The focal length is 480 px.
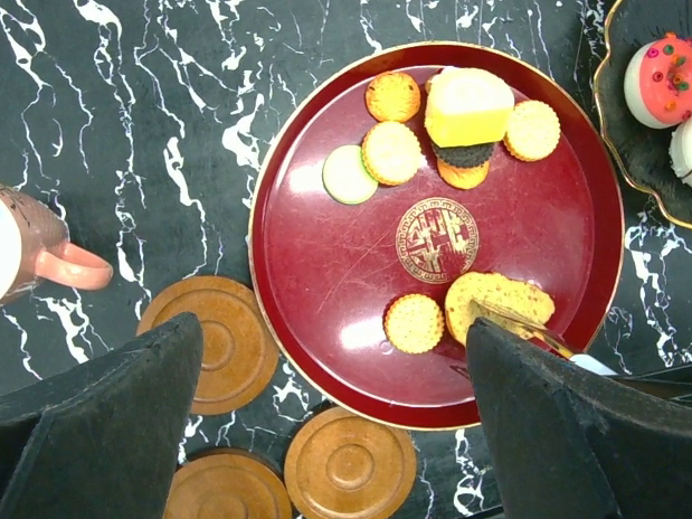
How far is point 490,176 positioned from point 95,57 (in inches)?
12.53

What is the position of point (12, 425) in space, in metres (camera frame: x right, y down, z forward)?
(-0.044, 0.022, 0.063)

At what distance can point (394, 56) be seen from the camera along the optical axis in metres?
0.363

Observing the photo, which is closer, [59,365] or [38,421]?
[38,421]

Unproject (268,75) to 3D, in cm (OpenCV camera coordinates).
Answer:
(-5.9, -14.2, 37.3)

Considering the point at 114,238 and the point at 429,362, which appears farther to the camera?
the point at 429,362

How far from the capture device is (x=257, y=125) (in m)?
0.374

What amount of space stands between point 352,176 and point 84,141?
0.666ft

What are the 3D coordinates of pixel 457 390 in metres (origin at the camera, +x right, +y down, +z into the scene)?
(0.095, 0.111, 0.408)

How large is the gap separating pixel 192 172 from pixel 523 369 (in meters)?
0.322

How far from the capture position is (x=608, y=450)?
7.1cm

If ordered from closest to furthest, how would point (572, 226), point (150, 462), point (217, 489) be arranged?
point (150, 462)
point (217, 489)
point (572, 226)

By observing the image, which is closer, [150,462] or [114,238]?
[150,462]

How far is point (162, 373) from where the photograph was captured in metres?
0.116

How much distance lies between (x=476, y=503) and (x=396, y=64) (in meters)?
0.377

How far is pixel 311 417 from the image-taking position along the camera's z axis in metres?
0.397

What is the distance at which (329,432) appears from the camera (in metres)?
0.390

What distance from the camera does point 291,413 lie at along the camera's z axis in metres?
0.395

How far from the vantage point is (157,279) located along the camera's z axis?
372 mm

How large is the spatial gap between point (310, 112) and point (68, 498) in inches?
12.77

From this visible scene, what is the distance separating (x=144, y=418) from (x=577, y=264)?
0.397 meters

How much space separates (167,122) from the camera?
365 mm

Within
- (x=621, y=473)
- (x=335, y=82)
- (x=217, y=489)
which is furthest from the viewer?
(x=217, y=489)
